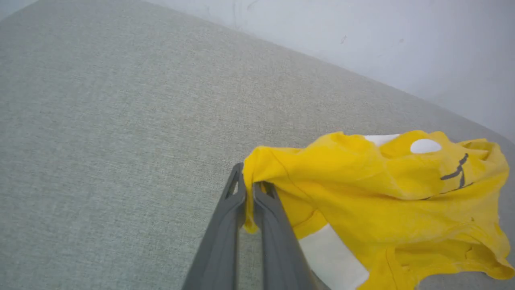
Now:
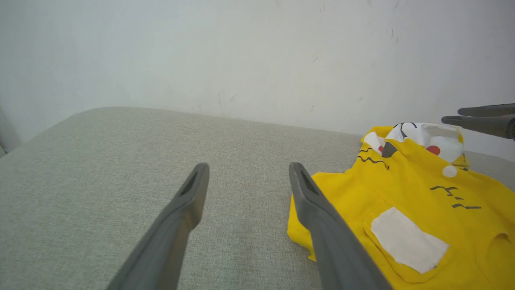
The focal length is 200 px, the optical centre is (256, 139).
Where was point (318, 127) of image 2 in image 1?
[340, 63]
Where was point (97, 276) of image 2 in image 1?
[105, 221]
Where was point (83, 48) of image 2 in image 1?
out of view
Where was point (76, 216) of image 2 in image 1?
[70, 146]
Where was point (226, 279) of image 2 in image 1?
[248, 236]
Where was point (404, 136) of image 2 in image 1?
moved
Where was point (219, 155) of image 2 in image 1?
[238, 87]
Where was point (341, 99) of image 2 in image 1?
[378, 36]
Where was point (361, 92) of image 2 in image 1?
[403, 33]
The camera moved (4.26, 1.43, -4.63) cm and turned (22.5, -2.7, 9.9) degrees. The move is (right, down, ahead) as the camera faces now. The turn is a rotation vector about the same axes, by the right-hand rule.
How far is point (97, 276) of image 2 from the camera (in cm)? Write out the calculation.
Same point in image 1: (105, 221)
Lens distortion: too large to triangulate
Estimated depth ≈ 15.3 cm
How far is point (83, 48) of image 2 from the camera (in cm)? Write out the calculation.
Same point in image 1: out of view, so can't triangulate
Estimated depth ≈ 51.1 cm
